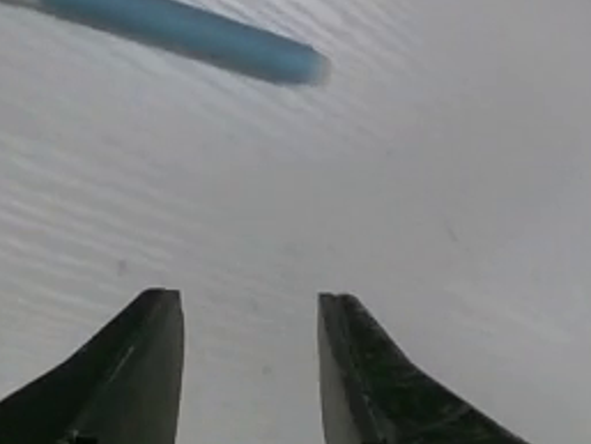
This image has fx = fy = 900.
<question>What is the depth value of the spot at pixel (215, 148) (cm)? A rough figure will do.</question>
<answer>24 cm</answer>
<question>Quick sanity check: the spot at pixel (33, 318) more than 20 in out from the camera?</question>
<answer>no</answer>
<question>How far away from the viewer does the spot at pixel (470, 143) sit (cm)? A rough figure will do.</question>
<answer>29 cm</answer>
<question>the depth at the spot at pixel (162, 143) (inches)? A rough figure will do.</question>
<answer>9 in</answer>
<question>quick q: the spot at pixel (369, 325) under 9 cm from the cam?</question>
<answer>no</answer>
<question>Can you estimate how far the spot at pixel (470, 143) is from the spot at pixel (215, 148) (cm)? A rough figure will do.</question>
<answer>9 cm</answer>
